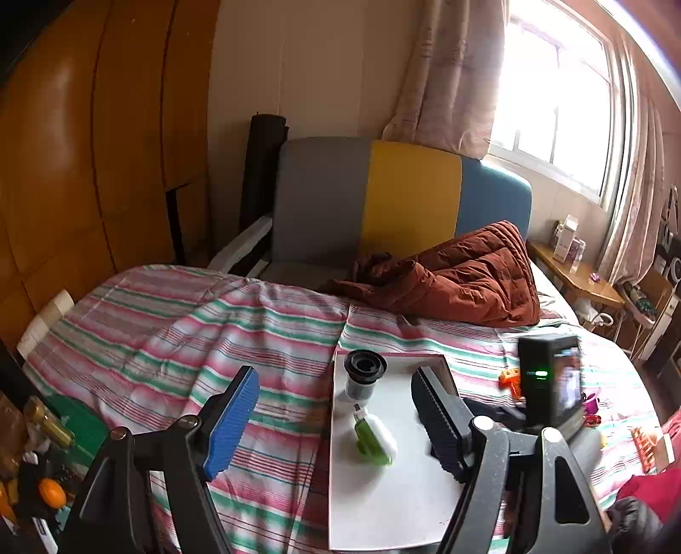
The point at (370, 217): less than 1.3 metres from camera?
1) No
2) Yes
2
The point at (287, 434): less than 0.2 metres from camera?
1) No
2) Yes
1
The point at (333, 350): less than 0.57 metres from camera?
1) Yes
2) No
1
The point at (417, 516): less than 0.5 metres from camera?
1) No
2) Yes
2
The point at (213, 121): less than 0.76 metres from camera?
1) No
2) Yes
1
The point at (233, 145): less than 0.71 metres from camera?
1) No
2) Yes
1
